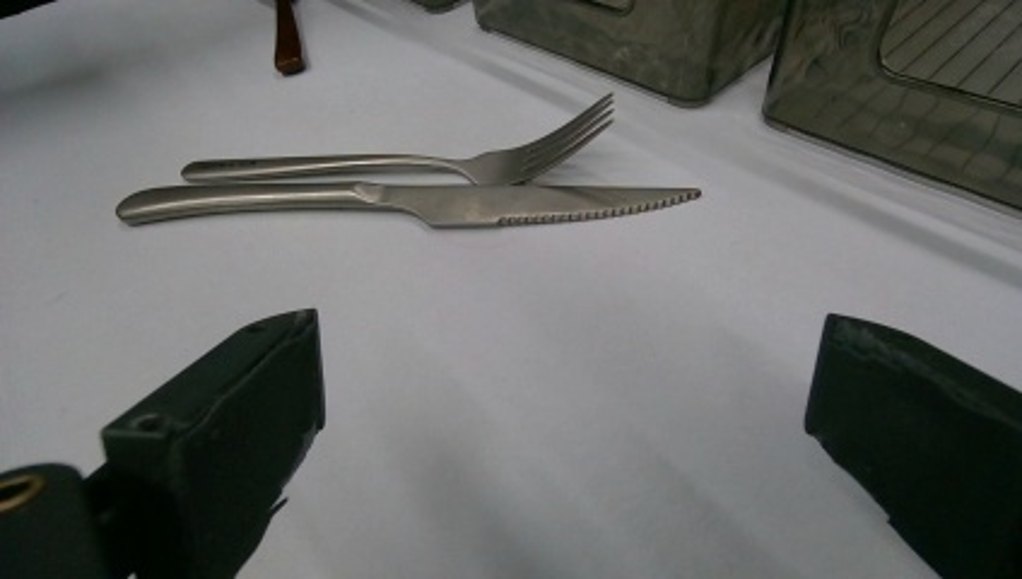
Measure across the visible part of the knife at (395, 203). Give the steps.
Real size ~ 21.9 cm
Edges: (124, 201), (668, 206)
Apparent size = sqrt((668 - 124)**2 + (206 - 201)**2) = 544 px
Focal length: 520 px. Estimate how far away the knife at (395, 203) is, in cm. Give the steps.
Depth = focal length * real size / apparent size = 520 * 21.9 / 544 = 20.9 cm
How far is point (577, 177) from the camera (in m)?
0.199
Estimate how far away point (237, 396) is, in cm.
6.4
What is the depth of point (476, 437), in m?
0.137
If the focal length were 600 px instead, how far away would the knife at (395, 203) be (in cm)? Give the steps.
Depth = focal length * real size / apparent size = 600 * 21.9 / 544 = 24.2 cm
